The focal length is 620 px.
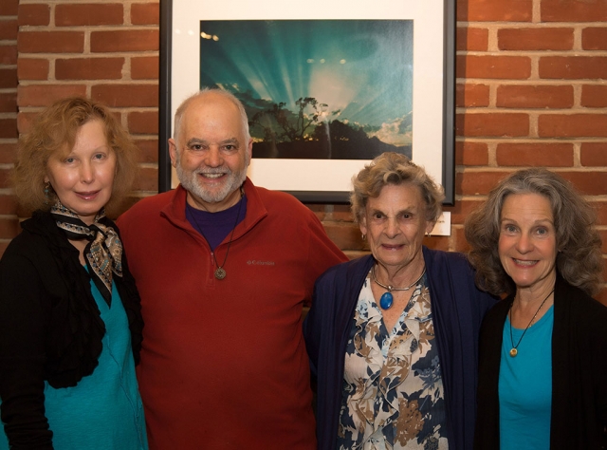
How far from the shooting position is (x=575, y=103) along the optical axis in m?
2.69

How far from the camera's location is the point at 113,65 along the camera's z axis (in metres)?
2.84

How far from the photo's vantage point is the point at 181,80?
9.12ft

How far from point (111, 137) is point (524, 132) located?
5.70 feet

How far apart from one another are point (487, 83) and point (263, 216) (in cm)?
120

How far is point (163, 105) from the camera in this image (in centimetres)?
277

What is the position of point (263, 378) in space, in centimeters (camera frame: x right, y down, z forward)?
(-14, 53, 214)

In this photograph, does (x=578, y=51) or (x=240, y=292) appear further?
(x=578, y=51)

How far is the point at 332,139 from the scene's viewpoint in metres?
2.77

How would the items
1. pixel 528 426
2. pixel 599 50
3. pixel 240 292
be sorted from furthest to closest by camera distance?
pixel 599 50
pixel 240 292
pixel 528 426

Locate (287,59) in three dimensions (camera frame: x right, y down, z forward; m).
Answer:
(-0.07, -0.73, 2.76)

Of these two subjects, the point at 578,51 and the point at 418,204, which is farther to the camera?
the point at 578,51

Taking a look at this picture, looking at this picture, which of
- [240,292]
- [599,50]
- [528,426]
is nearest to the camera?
[528,426]

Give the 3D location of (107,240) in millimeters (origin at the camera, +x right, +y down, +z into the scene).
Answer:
(-626, 50, 1985)

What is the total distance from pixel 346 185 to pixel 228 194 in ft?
2.39

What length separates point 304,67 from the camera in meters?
2.75

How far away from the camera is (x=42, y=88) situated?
112 inches

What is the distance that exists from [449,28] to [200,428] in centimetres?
190

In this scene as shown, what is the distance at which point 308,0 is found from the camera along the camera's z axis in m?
2.73

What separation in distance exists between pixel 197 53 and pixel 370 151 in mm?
886

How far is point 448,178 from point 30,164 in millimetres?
1657

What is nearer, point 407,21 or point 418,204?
point 418,204

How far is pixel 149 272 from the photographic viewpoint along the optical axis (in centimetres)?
224
